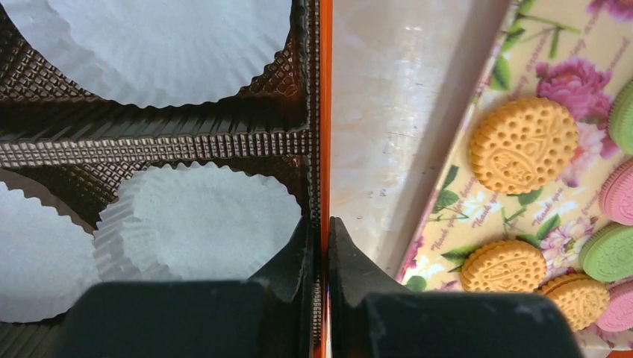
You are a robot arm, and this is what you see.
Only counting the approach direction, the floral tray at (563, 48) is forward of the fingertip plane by 5 centimeters.
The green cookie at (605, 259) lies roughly 18 centimeters from the fingertips.
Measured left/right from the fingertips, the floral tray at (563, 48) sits 11 centimeters right.
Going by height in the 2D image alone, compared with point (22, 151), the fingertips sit lower.
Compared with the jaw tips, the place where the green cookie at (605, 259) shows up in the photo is lower.
